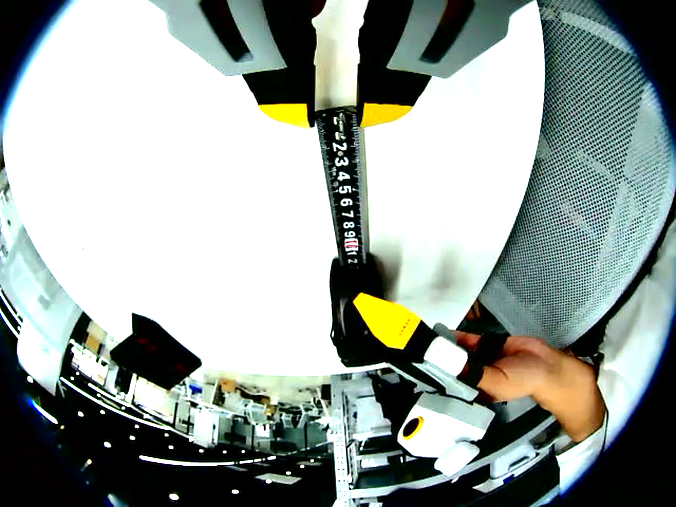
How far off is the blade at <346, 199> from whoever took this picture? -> About 6.0 inches
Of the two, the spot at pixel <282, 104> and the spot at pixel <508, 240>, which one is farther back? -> The spot at pixel <508, 240>
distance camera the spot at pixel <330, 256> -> About 8.3 inches
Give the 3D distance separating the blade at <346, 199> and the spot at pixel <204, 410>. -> About 209.9 inches
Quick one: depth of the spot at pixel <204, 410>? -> About 117.9 inches
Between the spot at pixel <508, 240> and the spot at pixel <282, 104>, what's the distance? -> About 12.0 inches
